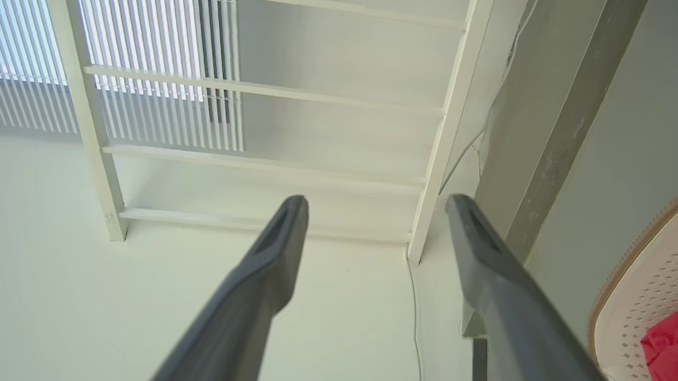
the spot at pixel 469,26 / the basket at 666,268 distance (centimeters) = 55
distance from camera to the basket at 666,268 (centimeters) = 39
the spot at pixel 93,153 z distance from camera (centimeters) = 91
